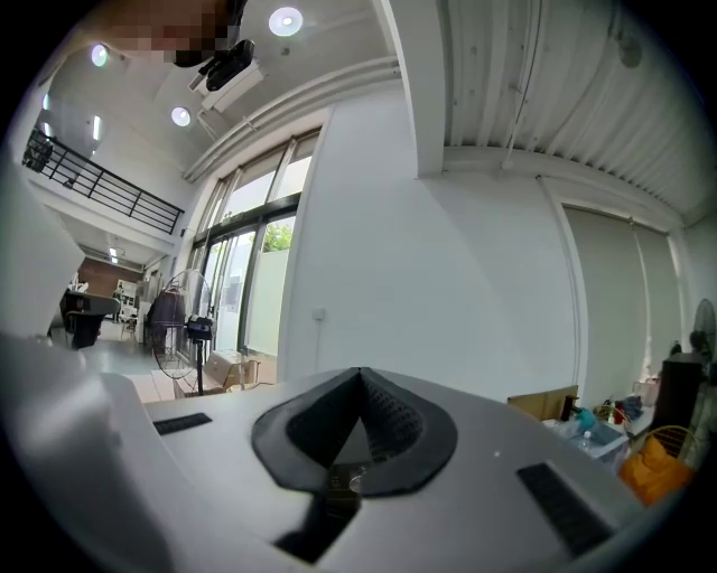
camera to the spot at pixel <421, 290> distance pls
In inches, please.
It's about 42.9 in away.

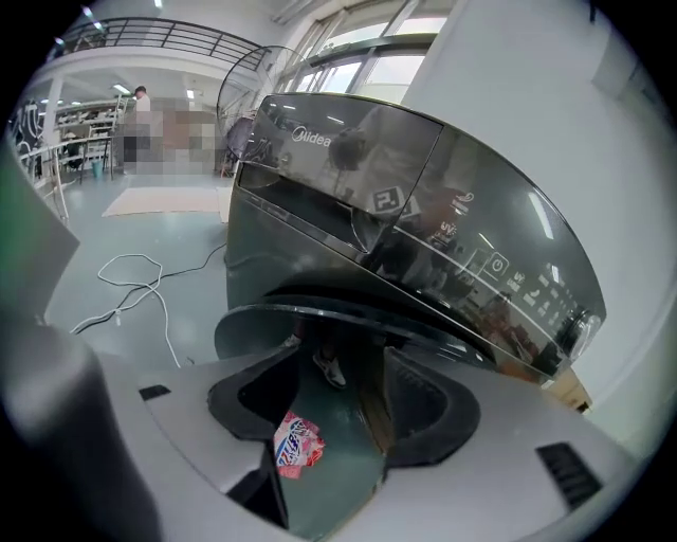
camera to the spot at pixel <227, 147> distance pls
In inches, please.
It's about 109.7 in away.

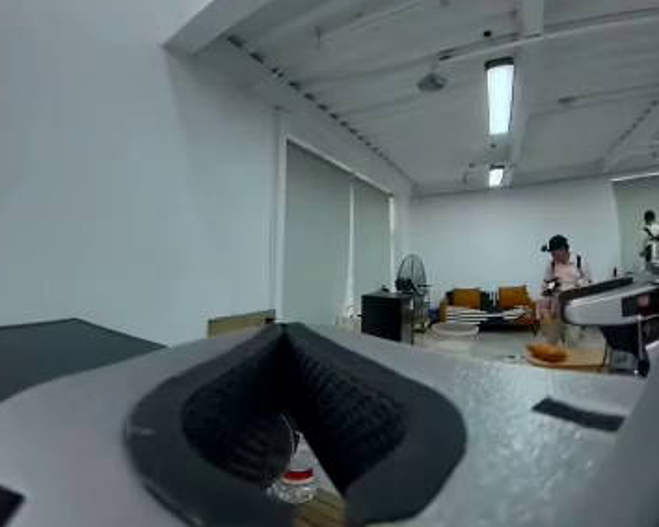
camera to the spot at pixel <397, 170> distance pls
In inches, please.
It's about 188.2 in away.

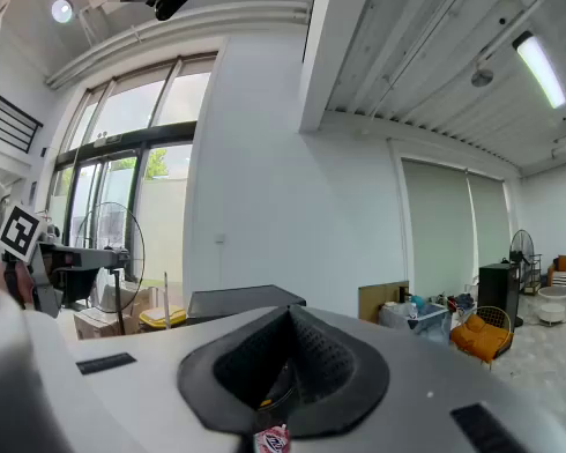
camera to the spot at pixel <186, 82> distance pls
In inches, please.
It's about 87.4 in away.

